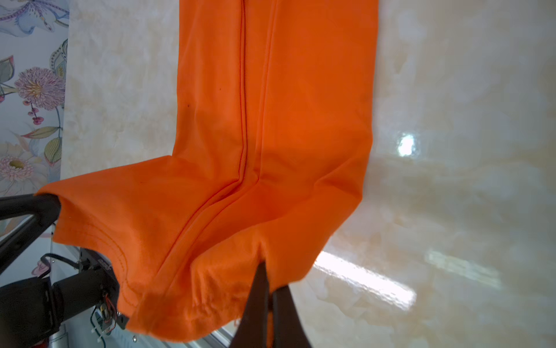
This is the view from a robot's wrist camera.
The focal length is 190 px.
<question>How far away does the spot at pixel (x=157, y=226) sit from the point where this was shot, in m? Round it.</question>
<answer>0.15 m</answer>
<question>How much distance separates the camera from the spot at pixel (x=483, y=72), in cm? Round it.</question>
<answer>13 cm</answer>
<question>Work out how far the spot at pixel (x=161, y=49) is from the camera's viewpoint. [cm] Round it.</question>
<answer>30 cm</answer>
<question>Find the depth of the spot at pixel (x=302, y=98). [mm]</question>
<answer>175 mm</answer>
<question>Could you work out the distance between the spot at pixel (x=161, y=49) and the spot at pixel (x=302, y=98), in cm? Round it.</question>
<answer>26 cm</answer>
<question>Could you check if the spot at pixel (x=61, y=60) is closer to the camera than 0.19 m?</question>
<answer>no</answer>
